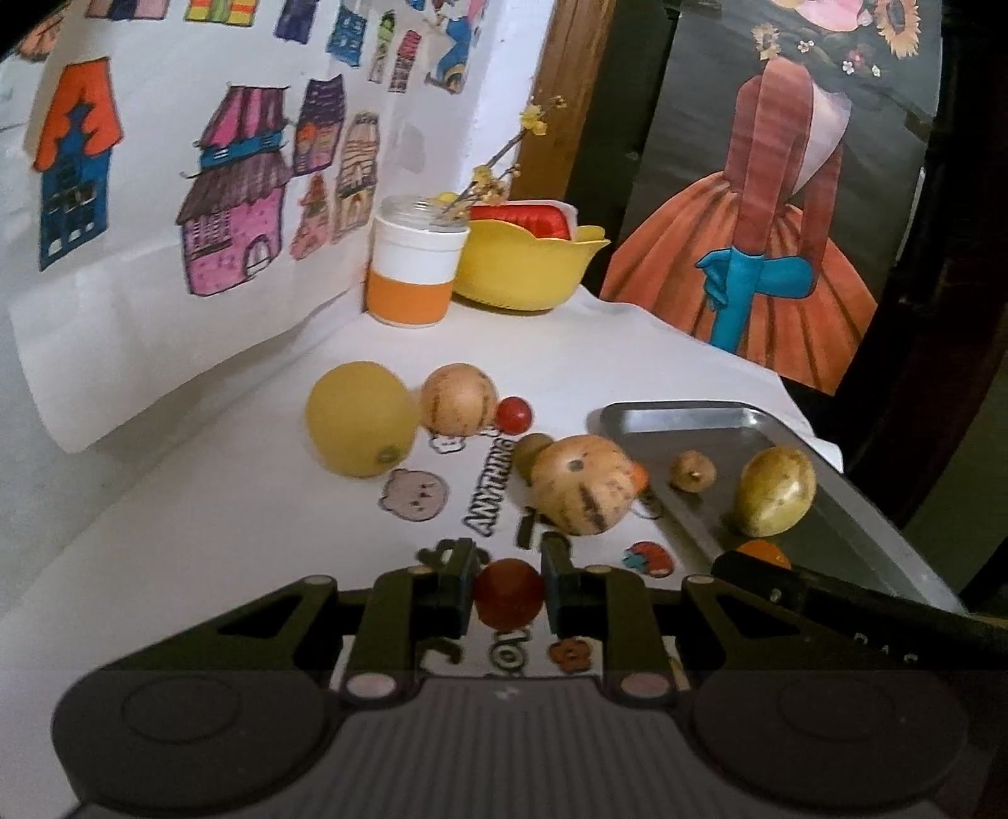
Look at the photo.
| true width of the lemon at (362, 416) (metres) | 0.05 |
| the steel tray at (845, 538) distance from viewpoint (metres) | 0.27 |
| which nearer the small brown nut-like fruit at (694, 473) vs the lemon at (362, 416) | lemon |
